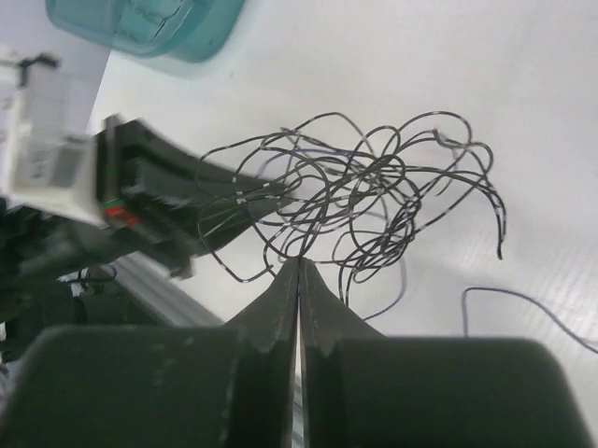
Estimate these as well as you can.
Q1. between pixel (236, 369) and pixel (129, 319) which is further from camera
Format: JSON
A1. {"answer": "pixel (129, 319)"}

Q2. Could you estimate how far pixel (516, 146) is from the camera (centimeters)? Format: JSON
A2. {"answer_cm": 30}

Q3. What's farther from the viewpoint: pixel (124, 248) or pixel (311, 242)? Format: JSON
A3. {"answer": "pixel (311, 242)"}

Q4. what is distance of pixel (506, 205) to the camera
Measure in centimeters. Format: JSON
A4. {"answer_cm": 29}

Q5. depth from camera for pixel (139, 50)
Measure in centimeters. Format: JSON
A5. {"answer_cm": 43}

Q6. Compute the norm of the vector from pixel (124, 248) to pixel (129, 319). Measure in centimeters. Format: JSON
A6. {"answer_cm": 29}

